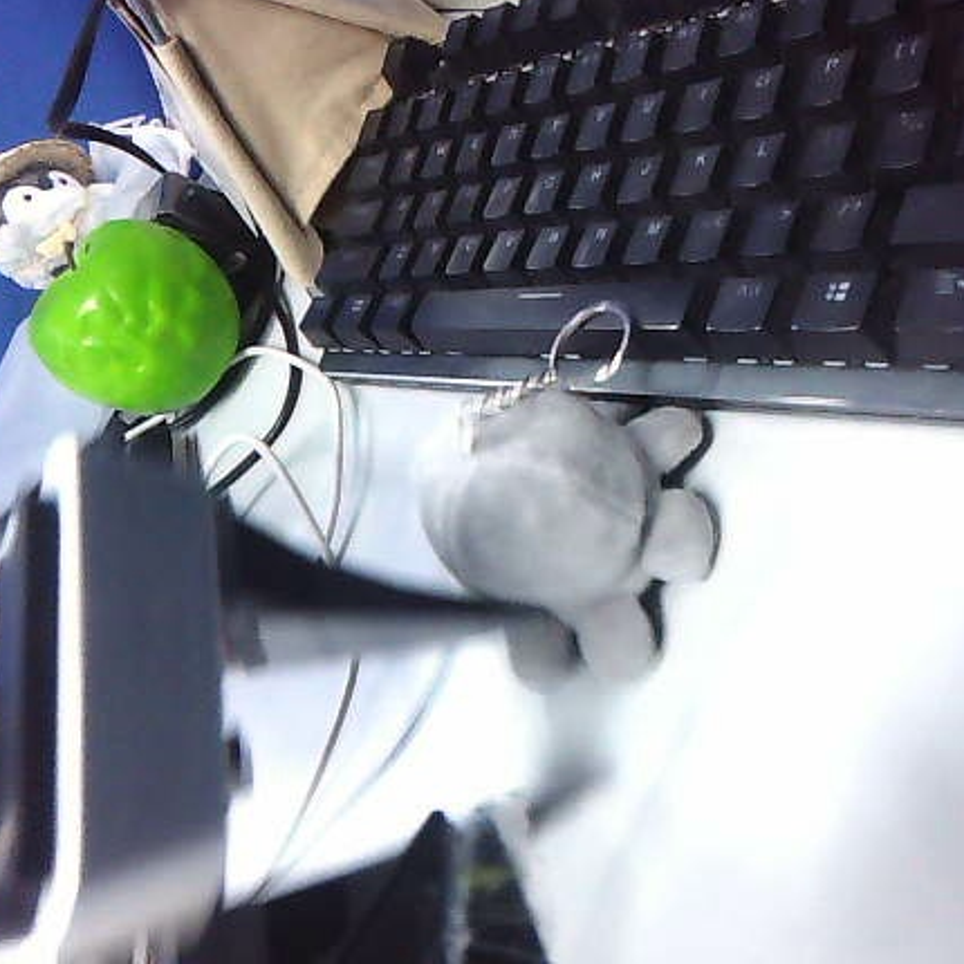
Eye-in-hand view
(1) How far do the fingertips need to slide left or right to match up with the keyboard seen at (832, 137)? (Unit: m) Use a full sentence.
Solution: With respect to the gripper tips, the lateral displacement of the keyboard seen at (832, 137) is 0.069 meters to the right.
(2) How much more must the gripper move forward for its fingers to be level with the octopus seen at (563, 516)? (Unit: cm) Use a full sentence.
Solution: Along where the gripper points, the separation between its tips and the octopus seen at (563, 516) is 12.8 centimeters.
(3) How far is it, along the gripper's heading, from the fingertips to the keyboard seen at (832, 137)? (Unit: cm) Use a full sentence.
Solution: To be level with the keyboard seen at (832, 137), the gripper must still advance 17.2 centimeters.
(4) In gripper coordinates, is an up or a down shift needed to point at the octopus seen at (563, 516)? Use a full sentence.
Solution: In the tool frame, pointing straight at the octopus seen at (563, 516) requires the gripper to move down.
